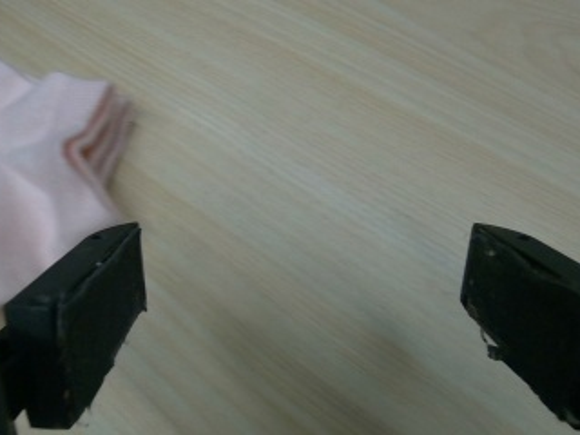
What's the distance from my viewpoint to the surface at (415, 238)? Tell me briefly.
0.138 m or so.

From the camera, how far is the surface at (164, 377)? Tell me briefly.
Somewhere near 0.119 m.

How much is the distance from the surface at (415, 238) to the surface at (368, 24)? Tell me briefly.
Looks like 0.102 m.

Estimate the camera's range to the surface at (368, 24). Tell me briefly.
Depth: 0.177 m.

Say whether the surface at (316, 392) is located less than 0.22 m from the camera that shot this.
yes

